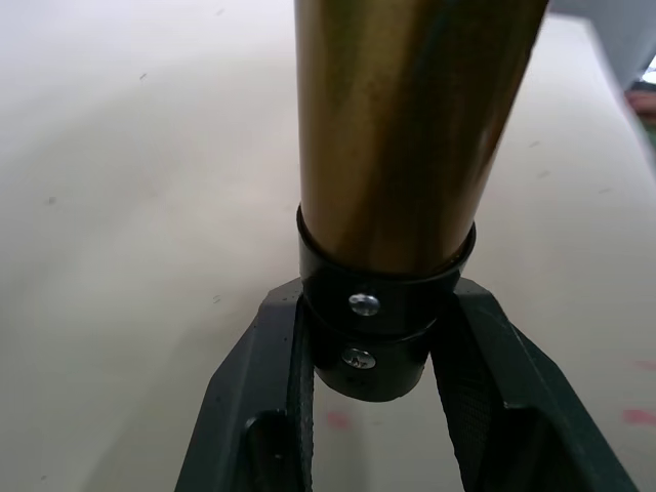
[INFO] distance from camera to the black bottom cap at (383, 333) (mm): 72
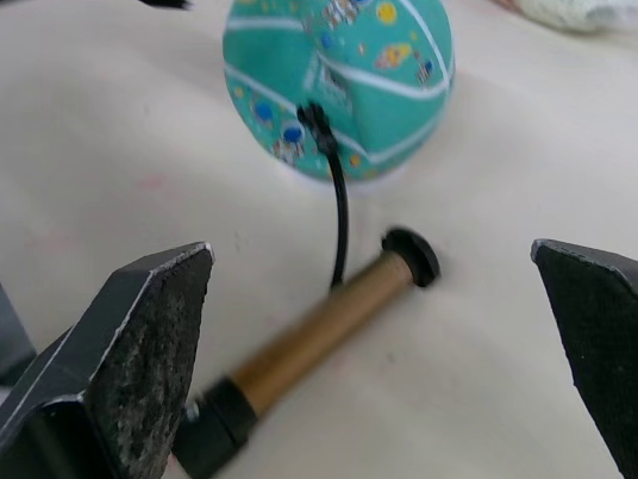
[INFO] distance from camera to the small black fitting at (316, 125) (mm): 319
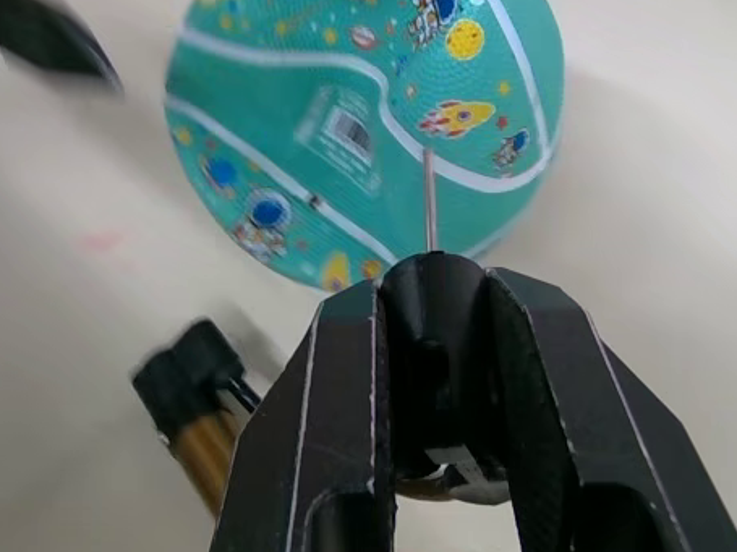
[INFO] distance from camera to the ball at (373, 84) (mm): 251
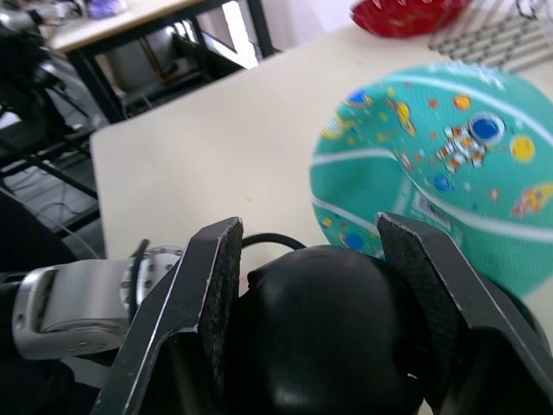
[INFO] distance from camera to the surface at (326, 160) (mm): 268
